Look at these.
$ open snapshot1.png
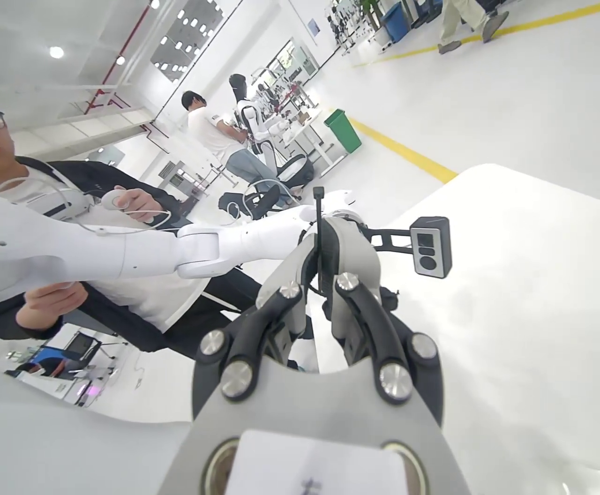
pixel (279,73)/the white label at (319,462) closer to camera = white label at (319,462)
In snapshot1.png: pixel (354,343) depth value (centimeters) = 8.3
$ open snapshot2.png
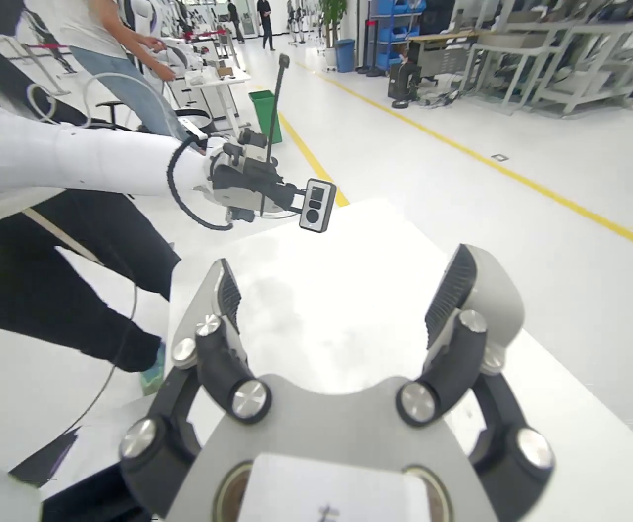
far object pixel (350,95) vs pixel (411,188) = pixel (350,95)
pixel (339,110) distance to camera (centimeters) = 336.1
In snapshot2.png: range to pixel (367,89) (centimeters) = 400.5
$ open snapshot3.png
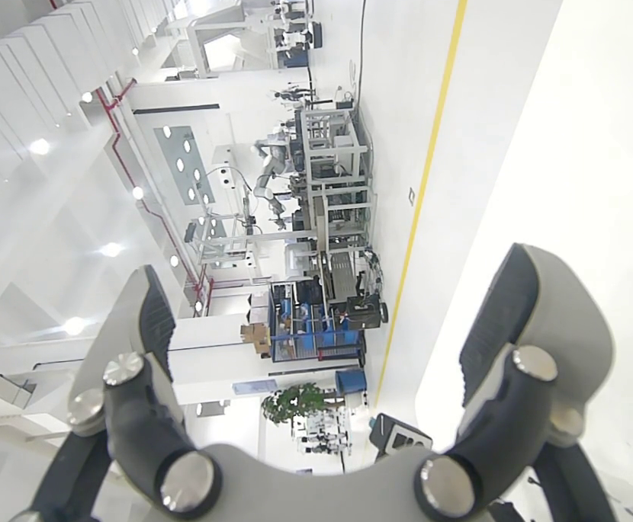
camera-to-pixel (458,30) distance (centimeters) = 181.4
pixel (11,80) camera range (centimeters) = 299.9
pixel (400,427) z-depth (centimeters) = 39.7
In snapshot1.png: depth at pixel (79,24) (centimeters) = 388.1
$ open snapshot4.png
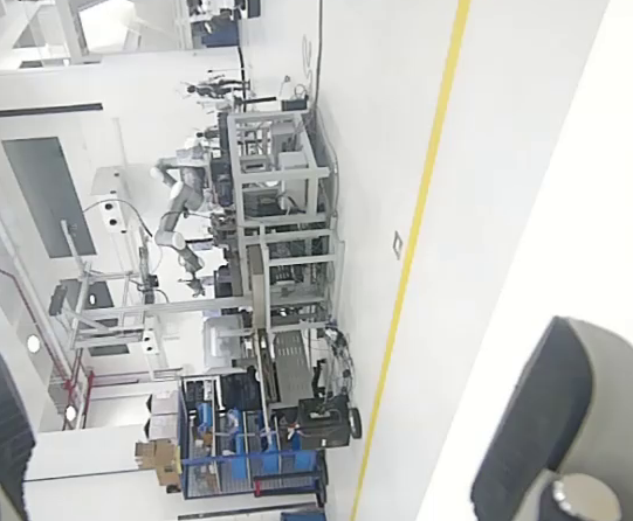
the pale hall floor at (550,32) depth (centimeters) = 162.4
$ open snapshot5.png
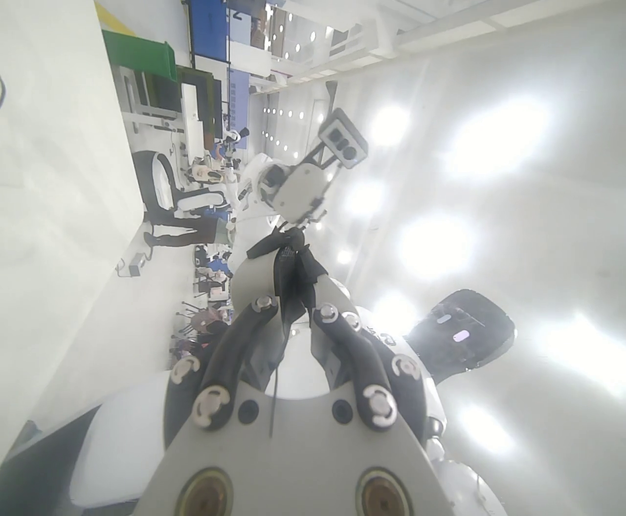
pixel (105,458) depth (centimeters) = 30.4
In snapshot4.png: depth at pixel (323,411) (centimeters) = 430.8
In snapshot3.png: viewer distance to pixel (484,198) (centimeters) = 174.0
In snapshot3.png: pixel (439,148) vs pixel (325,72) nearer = pixel (439,148)
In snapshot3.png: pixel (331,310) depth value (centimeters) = 506.1
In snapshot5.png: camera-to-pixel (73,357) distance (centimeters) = 135.9
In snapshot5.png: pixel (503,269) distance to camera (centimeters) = 428.6
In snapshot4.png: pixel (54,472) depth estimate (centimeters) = 556.4
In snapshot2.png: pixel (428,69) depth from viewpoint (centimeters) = 341.0
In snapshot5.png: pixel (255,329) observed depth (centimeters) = 8.5
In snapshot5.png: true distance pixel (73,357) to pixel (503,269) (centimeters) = 615.4
